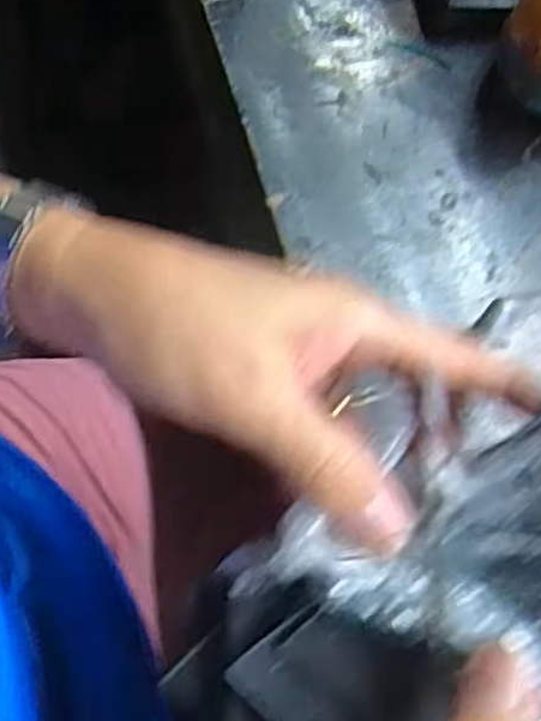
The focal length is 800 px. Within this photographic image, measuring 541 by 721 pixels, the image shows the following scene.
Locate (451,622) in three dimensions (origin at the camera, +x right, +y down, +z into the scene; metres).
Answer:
(0.047, 0.067, 0.228)

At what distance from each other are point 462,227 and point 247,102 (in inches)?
4.84

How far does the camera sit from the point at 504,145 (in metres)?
0.408

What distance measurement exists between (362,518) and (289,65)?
264 mm

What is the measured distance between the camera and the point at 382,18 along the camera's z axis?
0.425 metres

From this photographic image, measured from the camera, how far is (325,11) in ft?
1.388

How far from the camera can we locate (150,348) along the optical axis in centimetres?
22.5

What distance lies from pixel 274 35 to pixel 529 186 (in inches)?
6.10

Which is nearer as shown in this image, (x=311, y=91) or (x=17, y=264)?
(x=17, y=264)

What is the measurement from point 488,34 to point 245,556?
0.310 m

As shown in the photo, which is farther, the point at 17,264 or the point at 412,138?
the point at 412,138

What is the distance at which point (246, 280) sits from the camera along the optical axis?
0.764 feet

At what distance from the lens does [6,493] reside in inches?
13.55

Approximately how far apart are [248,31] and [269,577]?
292mm

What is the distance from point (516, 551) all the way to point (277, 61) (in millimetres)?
279

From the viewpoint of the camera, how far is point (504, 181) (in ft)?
1.321

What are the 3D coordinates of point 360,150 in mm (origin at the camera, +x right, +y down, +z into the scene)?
(46, -107, 397)

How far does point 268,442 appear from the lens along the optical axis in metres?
0.227

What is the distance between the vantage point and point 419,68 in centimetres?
41.8

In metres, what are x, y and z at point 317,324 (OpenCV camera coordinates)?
(0.014, -0.011, 0.239)
